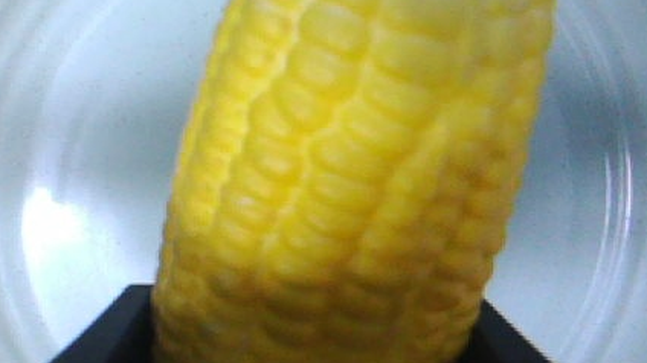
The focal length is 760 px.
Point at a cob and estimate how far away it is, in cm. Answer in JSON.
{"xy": [353, 154], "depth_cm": 8.2}
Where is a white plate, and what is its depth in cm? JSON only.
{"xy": [31, 70], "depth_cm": 16.9}
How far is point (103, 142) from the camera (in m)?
0.18
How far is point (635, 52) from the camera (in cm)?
17.5
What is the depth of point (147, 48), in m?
0.17
